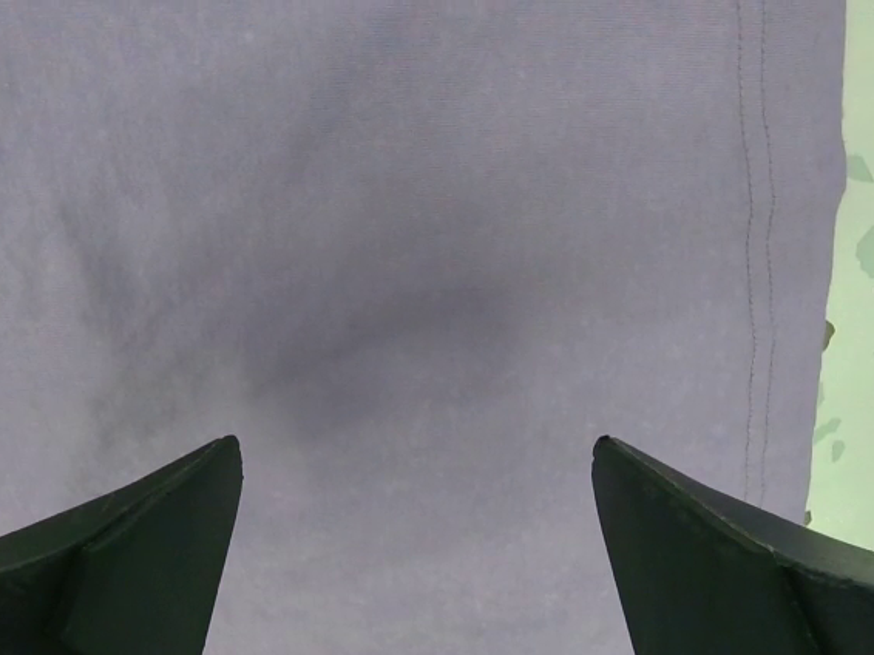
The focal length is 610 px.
Which way is the fabric at column 420, row 246 from the fingertips, left or right, and how far in metres?
=> right by 0.001 m
Report the depth value at the fabric at column 420, row 246.
Options: 0.169 m | 0.095 m
=> 0.169 m
